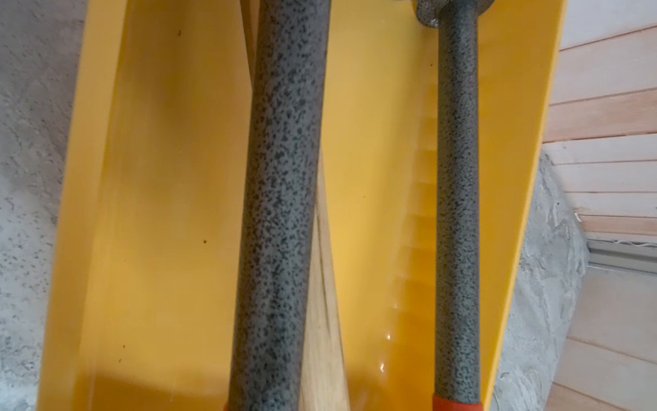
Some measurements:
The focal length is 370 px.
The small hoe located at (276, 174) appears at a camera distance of 4.0 in.
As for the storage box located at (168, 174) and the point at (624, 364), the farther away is the point at (624, 364).
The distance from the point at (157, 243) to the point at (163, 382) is 2.5 in.
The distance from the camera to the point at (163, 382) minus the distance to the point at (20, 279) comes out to 1.6 in.
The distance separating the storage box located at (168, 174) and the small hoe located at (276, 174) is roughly 3.1 in.
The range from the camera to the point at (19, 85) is 4.6 in.
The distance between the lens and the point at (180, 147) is 6.2 in.
